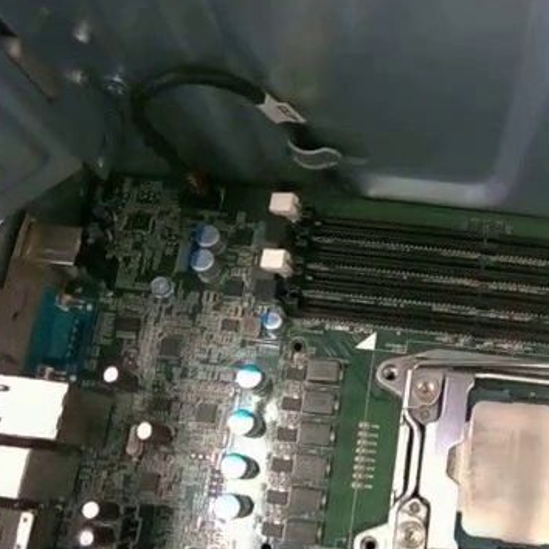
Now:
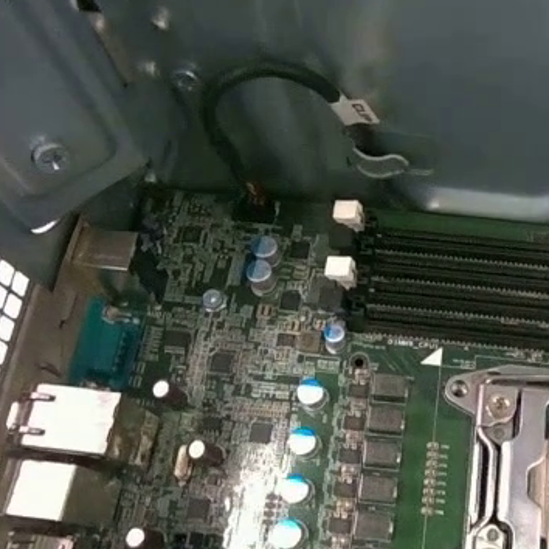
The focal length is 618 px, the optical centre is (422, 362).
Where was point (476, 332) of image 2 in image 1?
[409, 318]
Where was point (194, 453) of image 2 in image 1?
[142, 434]
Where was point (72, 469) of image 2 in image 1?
[26, 452]
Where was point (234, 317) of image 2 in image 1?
[182, 303]
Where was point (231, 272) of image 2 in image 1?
[179, 259]
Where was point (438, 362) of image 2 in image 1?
[371, 346]
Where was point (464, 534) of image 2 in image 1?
[389, 507]
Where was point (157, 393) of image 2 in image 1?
[108, 378]
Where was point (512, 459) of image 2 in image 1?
[435, 439]
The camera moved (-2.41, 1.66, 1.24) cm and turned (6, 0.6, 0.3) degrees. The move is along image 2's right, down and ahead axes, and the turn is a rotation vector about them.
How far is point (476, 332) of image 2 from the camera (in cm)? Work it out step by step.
Match in image 1: (409, 318)
Lens distortion: small
With the camera's turn undone = (409, 318) rotated by (-6, -0.6, -0.3) degrees = (402, 383)
Shift in x = 402 - 476 = -74 px
Pixels from centre = 402 - 422 = -20 px
Depth = (focal length * move right - pixels from centre * move ahead) / shift = (618 * (-2.41) - (-20) * 1.24) / (-74) = (-1489.38 - (-24.8)) / (-74) = -1464.58 / (-74) = 19.8 cm
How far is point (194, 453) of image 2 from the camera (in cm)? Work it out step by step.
Match in image 1: (142, 434)
Lens distortion: small
With the camera's turn undone = (142, 434) rotated by (-6, -0.6, -0.3) degrees = (130, 503)
Shift in x = 130 - 194 = -64 px
Pixels from centre = 130 - 422 = -292 px
Depth = (focal length * move right - pixels from centre * move ahead) / shift = (618 * (-2.41) - (-292) * 1.24) / (-64) = (-1489.38 - (-362.08)) / (-64) = -1127.3 / (-64) = 17.6 cm
